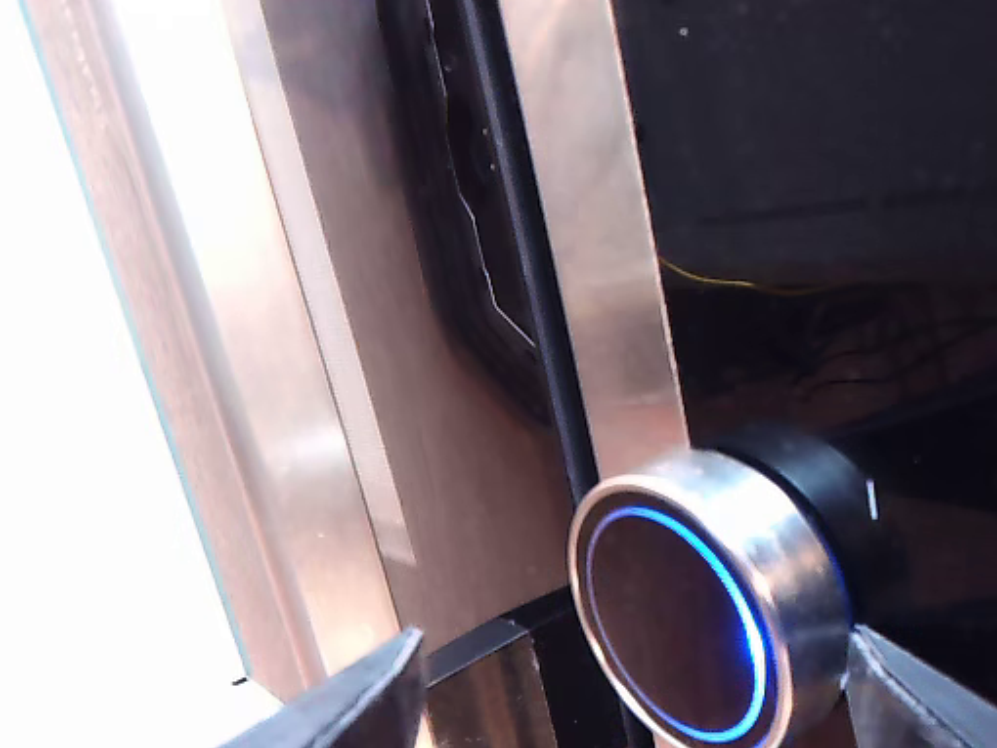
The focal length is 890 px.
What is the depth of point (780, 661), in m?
0.12
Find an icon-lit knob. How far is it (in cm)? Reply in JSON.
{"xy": [708, 575], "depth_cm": 12.9}
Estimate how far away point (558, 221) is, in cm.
14.8
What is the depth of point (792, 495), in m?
0.13
